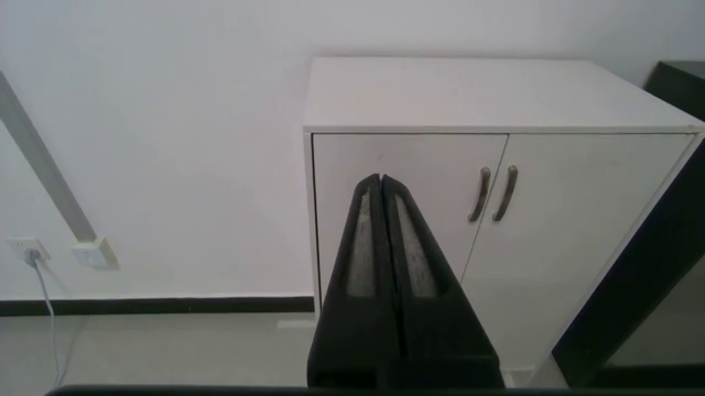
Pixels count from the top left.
Is the gap between the camera and the spot at pixel (421, 23) smaller than 140 centimeters?
Options: Yes | No
Yes
What is the true 3D distance from the spot at pixel (516, 305) to the spot at pixel (86, 212)?
Options: 371 centimeters | 183 centimeters | 90 centimeters
90 centimeters
i need the depth for the spot at pixel (542, 260)
Options: 56 centimeters | 12 centimeters | 26 centimeters | 6 centimeters
56 centimeters
How far into the scene is the spot at pixel (516, 305), counting from the camera?
Options: 31 centimeters | 64 centimeters
64 centimeters
Which one's nearer, the spot at pixel (313, 53) or the spot at pixel (266, 164)?
Options: the spot at pixel (313, 53) | the spot at pixel (266, 164)
the spot at pixel (313, 53)
Checking: how far is the spot at pixel (441, 31) from my camera right now?
Options: 59 centimeters | 243 centimeters | 120 centimeters
59 centimeters
what depth is the spot at pixel (86, 212) at
Options: 79 centimeters | 17 centimeters | 48 centimeters | 29 centimeters
79 centimeters
